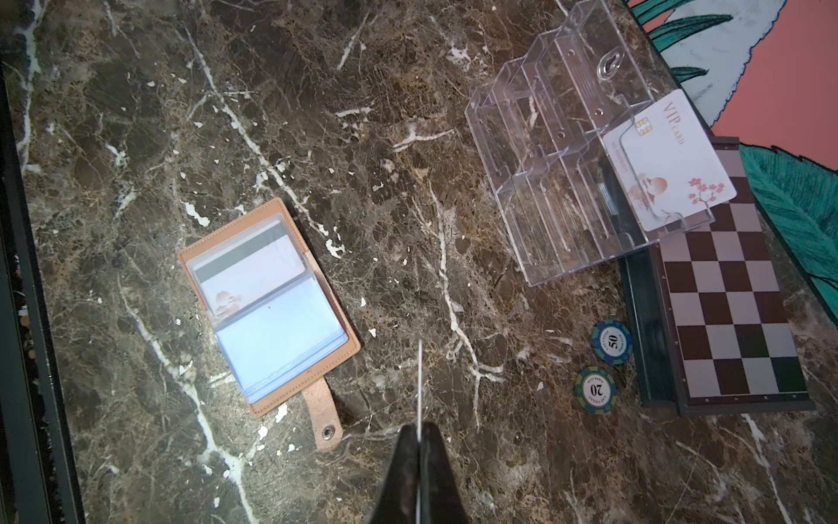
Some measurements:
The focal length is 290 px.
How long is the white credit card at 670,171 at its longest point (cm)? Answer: 8.4 cm.
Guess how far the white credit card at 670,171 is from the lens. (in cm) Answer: 22.6 cm.
